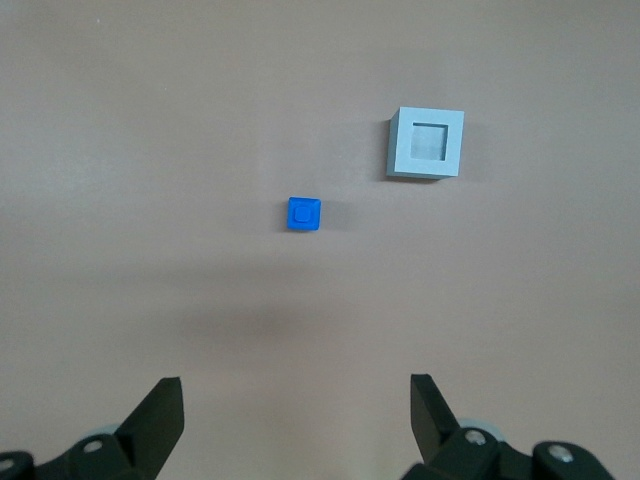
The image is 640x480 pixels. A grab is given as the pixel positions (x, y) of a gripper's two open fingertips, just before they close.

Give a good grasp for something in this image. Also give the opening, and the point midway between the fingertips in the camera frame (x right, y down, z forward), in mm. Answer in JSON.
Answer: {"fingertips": [[282, 212], [327, 214]], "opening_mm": 68, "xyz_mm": [-30, -40, 583]}

